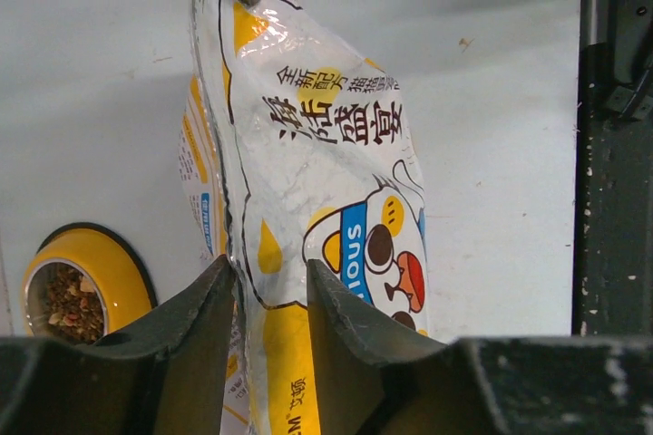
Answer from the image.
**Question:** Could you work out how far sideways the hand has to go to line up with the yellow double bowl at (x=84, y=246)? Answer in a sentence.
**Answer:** The lateral move that lines the hand up with the yellow double bowl at (x=84, y=246) is 0.228 m left.

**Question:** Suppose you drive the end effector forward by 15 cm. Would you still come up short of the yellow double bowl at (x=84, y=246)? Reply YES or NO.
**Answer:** YES.

